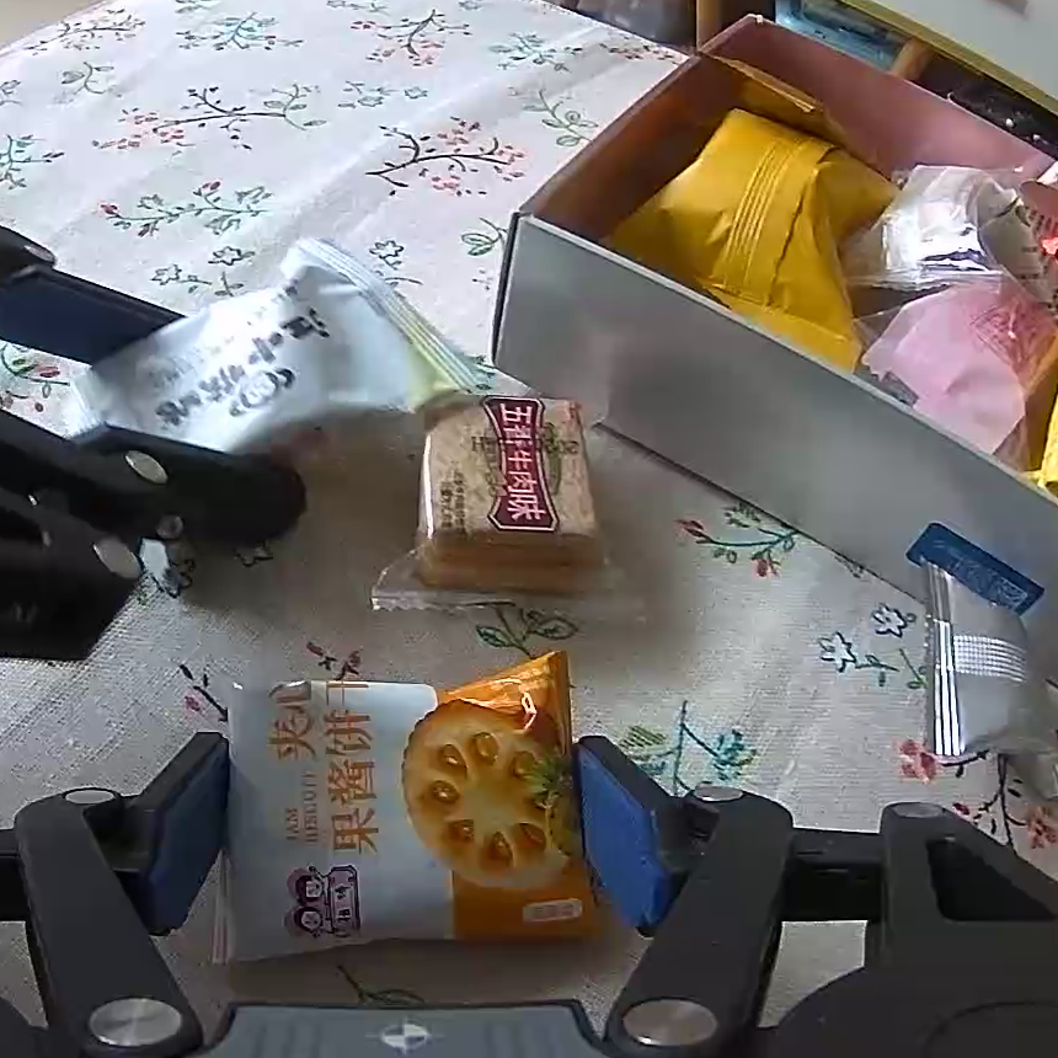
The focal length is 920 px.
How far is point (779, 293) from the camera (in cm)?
20.6
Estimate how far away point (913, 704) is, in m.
0.174
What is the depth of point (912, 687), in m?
0.176
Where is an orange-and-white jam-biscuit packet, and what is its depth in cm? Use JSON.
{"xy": [380, 807], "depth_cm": 12.7}
